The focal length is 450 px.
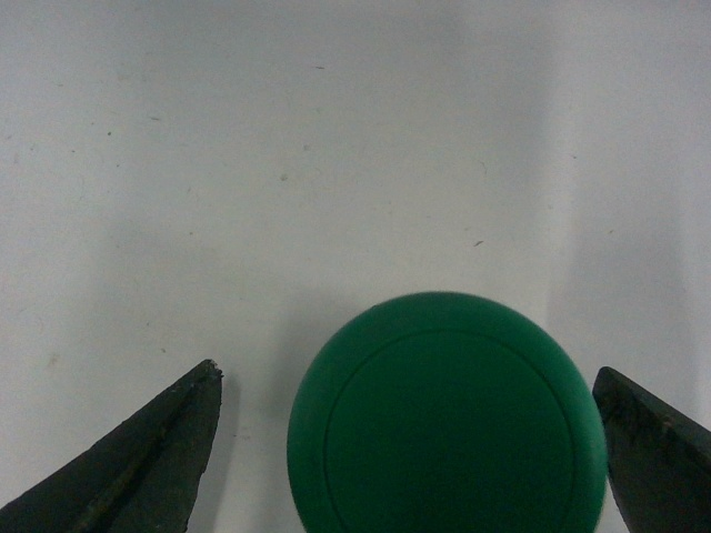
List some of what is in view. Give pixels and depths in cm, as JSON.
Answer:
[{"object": "green button", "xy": [448, 418], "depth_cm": 6.6}]

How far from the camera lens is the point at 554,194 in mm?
138

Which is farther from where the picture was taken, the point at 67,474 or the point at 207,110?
the point at 207,110

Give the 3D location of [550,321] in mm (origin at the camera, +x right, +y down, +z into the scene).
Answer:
(54, 13, 130)

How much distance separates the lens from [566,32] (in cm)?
15.0

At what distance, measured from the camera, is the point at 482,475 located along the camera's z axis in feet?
0.211

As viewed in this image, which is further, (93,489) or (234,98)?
(234,98)

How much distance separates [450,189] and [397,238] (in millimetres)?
23

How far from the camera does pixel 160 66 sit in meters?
0.152

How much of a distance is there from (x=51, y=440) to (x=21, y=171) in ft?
0.286

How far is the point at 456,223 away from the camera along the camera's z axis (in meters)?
0.137

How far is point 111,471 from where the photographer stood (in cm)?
6.7

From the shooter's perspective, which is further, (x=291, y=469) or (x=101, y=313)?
(x=101, y=313)

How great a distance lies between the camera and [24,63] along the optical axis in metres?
0.154

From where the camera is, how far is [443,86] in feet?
0.483

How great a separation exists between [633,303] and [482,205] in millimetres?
53

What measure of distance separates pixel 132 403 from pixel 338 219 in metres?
0.081

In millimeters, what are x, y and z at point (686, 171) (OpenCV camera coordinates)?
(101, -33, 139)
